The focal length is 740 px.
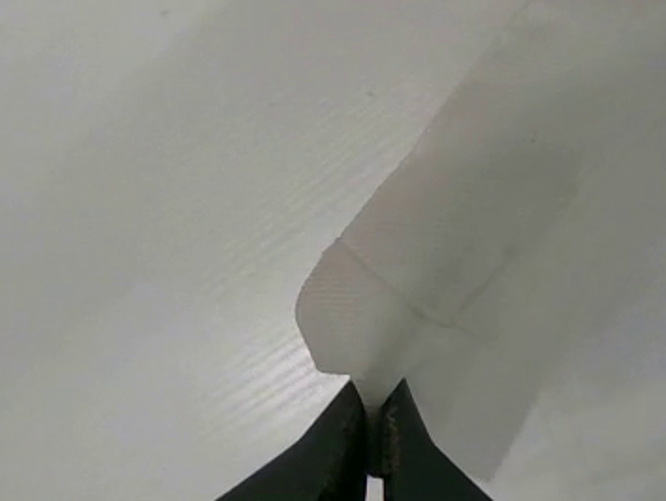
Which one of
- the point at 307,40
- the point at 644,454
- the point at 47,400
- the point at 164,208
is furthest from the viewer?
the point at 47,400

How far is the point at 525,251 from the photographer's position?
0.859ft

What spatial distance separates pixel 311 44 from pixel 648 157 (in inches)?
5.03

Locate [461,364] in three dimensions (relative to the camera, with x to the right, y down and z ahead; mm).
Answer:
(48, 42, 270)

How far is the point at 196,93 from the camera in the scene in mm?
294

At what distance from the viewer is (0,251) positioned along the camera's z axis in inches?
12.79

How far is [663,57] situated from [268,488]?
0.703 feet

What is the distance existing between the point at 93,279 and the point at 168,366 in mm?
47

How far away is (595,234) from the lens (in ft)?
0.831

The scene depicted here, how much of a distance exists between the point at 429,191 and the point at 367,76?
48 mm

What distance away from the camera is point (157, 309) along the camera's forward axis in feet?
1.014

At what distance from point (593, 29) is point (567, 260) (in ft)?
0.260

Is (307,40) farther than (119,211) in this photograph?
No

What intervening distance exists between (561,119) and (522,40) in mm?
31

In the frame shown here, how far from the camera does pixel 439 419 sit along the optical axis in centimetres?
27.1

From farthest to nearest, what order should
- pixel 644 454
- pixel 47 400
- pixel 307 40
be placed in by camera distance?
pixel 47 400, pixel 307 40, pixel 644 454

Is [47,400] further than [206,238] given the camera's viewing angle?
Yes

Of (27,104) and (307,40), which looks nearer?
(307,40)

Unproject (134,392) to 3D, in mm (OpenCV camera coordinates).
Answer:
(-83, 60, 316)

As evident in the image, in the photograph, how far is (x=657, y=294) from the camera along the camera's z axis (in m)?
0.249

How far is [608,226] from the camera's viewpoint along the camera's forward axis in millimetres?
252

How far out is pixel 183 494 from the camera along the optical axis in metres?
0.316

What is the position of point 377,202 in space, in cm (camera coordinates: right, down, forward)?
(1.7, -1.8, 27.8)
